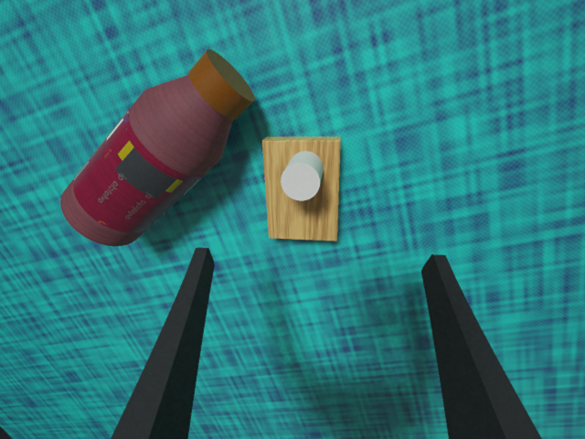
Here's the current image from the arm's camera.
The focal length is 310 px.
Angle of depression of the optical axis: 64 deg
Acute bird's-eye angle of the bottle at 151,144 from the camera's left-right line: 41 deg
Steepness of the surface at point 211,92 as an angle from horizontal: 7 deg
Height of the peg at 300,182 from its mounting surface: 2.5 cm
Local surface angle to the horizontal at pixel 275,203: 0 deg
